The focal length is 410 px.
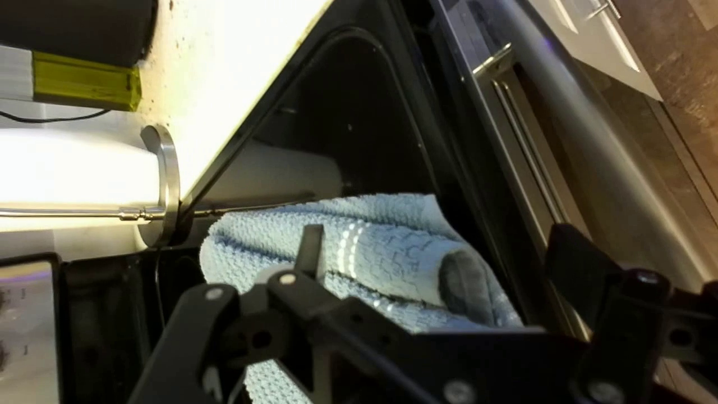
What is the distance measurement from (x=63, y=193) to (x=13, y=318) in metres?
0.169

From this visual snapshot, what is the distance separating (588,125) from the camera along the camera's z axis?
0.227 metres

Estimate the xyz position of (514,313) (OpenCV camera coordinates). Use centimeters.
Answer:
(6.8, 4.9, 18.4)

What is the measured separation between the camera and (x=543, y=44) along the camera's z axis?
24.6 centimetres

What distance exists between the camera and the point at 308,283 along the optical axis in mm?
116

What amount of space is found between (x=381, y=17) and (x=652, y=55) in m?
0.937

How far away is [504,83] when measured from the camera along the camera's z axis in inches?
11.13

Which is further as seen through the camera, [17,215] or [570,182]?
[17,215]

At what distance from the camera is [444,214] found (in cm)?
21.5

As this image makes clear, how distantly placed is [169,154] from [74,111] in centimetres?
27.5

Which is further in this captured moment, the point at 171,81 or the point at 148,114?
the point at 148,114

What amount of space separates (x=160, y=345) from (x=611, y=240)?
25.3 centimetres

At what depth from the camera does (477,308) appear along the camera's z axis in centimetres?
18.6

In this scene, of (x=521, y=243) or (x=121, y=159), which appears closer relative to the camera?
(x=521, y=243)

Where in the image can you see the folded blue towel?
(393, 261)

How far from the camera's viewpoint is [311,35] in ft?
0.974

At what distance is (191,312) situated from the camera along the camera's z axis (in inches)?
4.00

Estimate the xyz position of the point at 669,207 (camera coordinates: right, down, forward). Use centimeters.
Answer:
(15.3, 0.2, 20.5)
